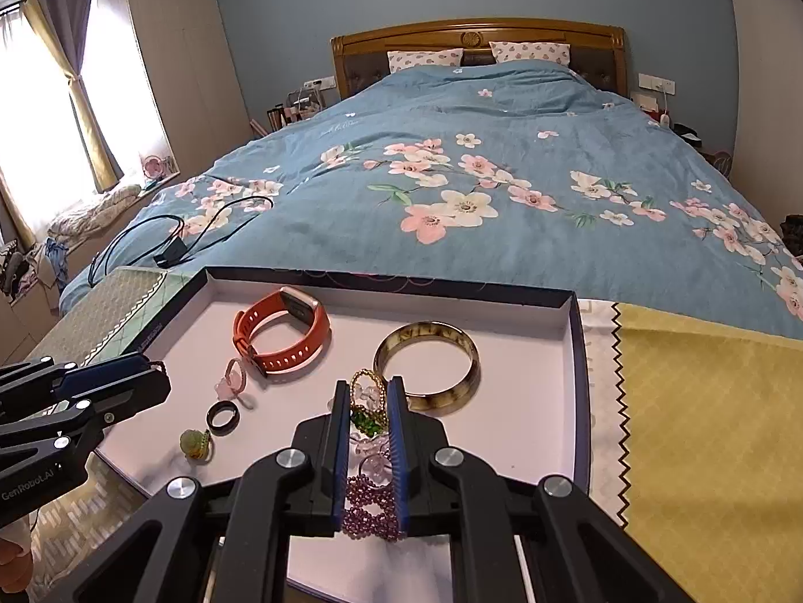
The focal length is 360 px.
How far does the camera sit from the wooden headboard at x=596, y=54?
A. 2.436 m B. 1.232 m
B. 1.232 m
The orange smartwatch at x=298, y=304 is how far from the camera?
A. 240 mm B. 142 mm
A. 240 mm
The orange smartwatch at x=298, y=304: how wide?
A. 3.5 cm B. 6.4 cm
B. 6.4 cm
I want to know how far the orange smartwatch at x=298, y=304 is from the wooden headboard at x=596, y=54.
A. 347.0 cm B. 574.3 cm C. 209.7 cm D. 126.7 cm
C. 209.7 cm
